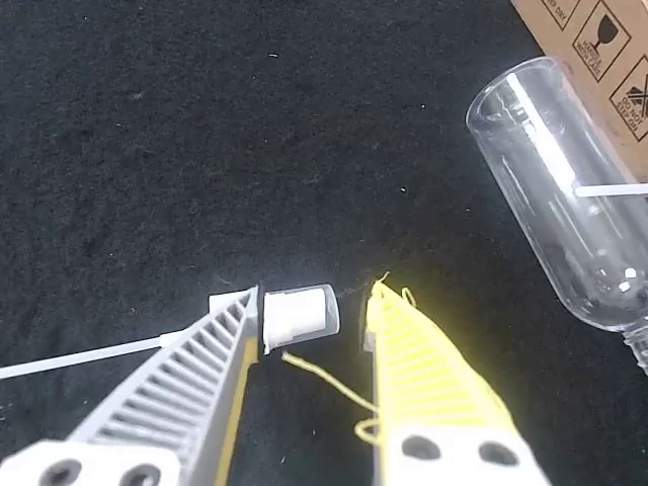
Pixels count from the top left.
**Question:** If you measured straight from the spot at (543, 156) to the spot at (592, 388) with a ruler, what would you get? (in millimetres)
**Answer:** about 84 millimetres

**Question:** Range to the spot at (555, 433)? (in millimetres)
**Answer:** about 155 millimetres

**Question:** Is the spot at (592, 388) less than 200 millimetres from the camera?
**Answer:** yes

